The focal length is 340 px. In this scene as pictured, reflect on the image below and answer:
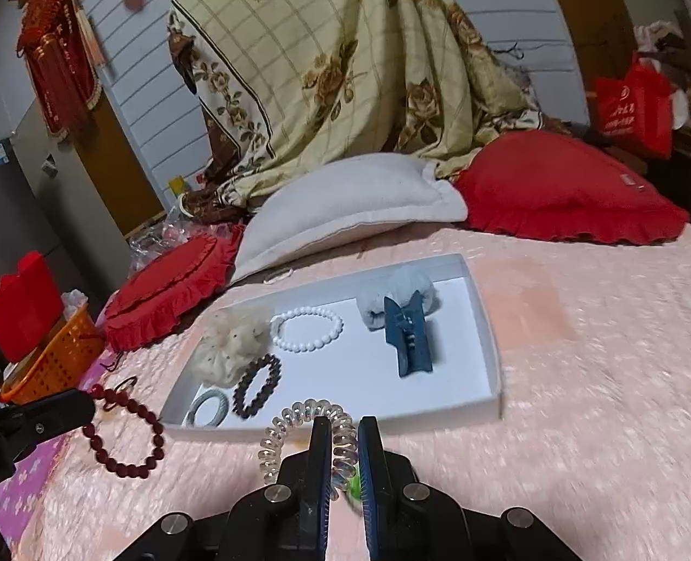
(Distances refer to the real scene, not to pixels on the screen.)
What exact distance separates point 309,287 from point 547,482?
340 mm

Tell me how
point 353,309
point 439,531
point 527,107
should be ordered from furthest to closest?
point 527,107 > point 353,309 > point 439,531

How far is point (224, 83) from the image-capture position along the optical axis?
0.938m

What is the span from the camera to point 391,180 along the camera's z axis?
0.496 m

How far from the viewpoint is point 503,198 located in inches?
17.57

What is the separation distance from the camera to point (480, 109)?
0.891 m

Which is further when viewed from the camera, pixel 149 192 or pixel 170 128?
pixel 149 192

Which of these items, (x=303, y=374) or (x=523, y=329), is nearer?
(x=523, y=329)

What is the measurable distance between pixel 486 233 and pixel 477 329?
0.199 meters

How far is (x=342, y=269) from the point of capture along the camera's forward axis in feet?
1.624

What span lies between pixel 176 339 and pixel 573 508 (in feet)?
1.870

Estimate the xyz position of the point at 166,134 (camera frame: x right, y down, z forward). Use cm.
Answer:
(-72.5, -64.6, 116.8)

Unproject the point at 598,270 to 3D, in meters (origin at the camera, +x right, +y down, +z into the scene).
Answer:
(0.289, -0.027, 0.307)

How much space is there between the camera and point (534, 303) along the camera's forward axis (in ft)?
0.980

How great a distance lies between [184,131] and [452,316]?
51.27 inches

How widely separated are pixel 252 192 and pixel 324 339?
28.33 inches

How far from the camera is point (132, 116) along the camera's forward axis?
3.664ft

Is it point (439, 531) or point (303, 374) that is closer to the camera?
point (439, 531)

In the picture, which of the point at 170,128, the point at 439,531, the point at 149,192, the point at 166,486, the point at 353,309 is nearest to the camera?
the point at 439,531

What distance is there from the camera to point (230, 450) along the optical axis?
272mm

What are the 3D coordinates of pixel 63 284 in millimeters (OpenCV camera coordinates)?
(-1301, -58, 1155)

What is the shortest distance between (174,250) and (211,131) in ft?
1.803

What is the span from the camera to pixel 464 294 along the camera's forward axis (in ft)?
1.155
